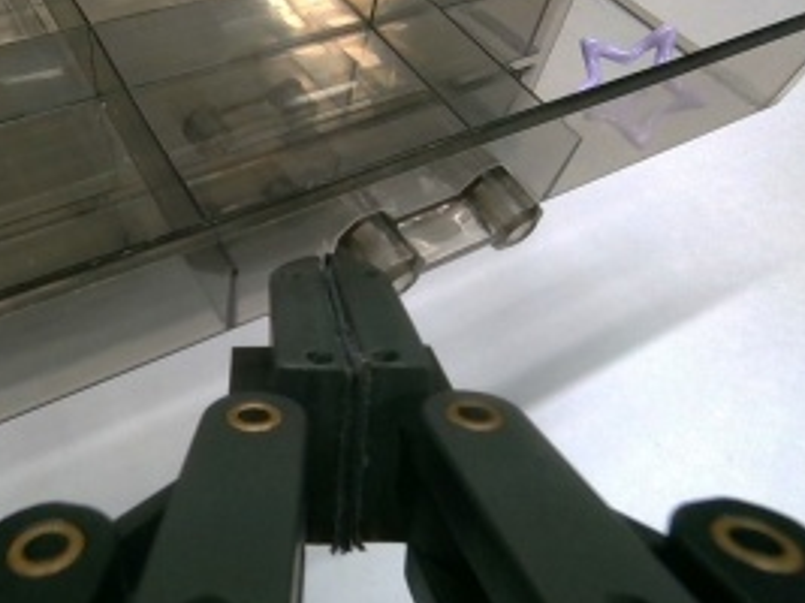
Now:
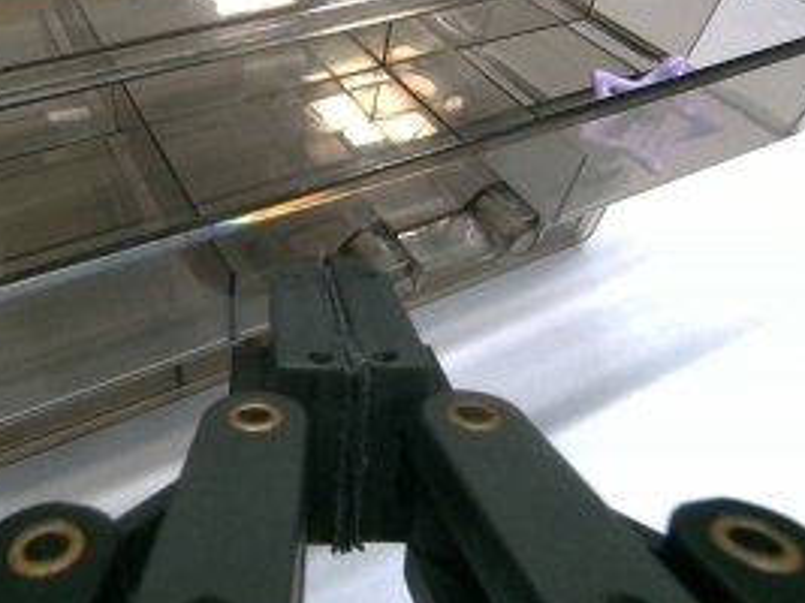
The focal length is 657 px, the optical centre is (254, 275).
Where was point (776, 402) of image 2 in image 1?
[671, 273]
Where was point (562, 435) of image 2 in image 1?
[481, 305]
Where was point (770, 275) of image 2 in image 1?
[674, 168]
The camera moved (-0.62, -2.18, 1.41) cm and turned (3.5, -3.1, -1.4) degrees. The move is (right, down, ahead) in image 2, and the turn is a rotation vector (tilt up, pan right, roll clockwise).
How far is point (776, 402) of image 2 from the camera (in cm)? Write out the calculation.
Match in image 1: (671, 273)
Lens distortion: small
Without the rotation = (671, 273) rotated by (-3.5, 3.1, 1.4) degrees = (723, 325)
Parallax in y = 325 - 402 = -77 px
Pixels from centre = 325 - 275 = 50 px
Depth = (focal length · move down - pixels from centre · move ahead) / parallax = (657 · (-2.18) - 50 · 1.41) / (-77) = (-1432.26 - 70.5) / (-77) = -1502.76 / (-77) = 19.5 cm
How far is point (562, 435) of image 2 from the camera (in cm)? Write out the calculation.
Match in image 1: (481, 305)
Lens distortion: small
Without the rotation = (481, 305) rotated by (-3.5, 3.1, 1.4) degrees = (522, 353)
Parallax in y = 353 - 435 = -82 px
Pixels from centre = 353 - 275 = 78 px
Depth = (focal length · move down - pixels from centre · move ahead) / parallax = (657 · (-2.18) - 78 · 1.41) / (-82) = (-1432.26 - 109.98) / (-82) = -1542.24 / (-82) = 18.8 cm
